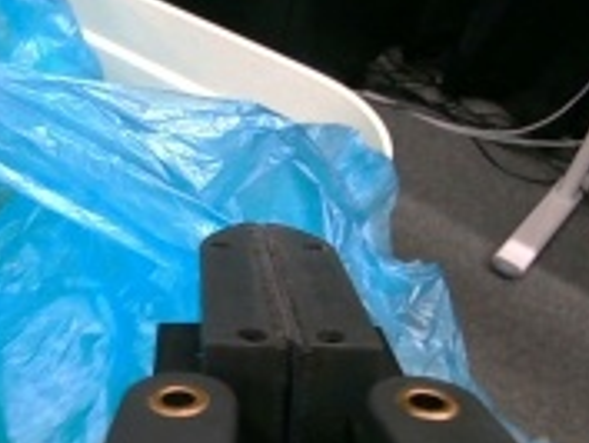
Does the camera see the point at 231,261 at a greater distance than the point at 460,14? No.
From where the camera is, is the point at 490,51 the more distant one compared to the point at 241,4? Yes.
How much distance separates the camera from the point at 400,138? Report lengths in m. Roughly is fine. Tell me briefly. The depth is 1.9m.
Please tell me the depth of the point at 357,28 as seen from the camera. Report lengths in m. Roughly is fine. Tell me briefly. Close to 1.9m.
